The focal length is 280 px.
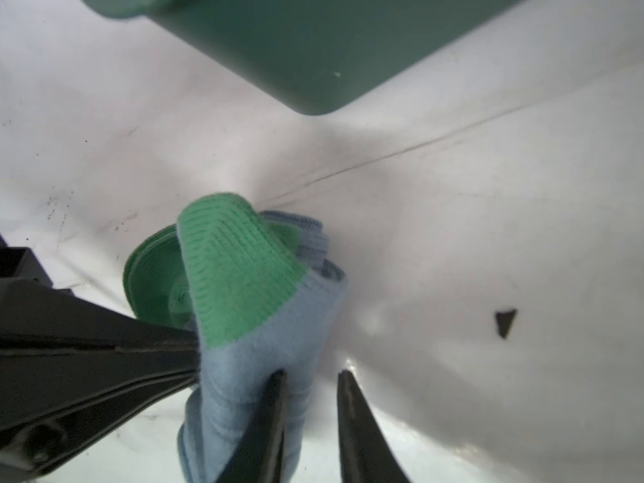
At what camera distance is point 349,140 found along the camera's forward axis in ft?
0.378

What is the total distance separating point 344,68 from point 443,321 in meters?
0.090

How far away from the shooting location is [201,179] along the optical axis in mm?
148

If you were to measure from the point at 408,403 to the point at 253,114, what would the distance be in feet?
0.451

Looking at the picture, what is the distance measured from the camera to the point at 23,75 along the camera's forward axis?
0.757ft

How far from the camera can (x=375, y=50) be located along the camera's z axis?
8.4cm

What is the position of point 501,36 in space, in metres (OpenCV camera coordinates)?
(0.061, -0.065, 0.094)

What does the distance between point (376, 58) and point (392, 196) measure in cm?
4.6

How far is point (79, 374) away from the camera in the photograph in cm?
8.6

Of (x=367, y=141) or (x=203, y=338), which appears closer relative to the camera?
(x=203, y=338)

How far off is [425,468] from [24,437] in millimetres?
137

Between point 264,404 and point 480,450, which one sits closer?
point 264,404

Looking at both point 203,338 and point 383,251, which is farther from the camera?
point 383,251

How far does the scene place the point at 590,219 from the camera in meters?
0.088

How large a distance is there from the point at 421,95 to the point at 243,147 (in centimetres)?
8.4

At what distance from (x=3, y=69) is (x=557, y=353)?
455 millimetres

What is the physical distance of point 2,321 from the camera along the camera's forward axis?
3.17 inches

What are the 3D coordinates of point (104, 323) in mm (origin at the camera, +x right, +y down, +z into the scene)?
(-78, 28, 97)

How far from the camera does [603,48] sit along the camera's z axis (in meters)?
0.085

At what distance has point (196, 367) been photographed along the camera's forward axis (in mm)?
110

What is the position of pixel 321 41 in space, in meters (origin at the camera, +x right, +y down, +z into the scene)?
(0.000, -0.050, 0.072)
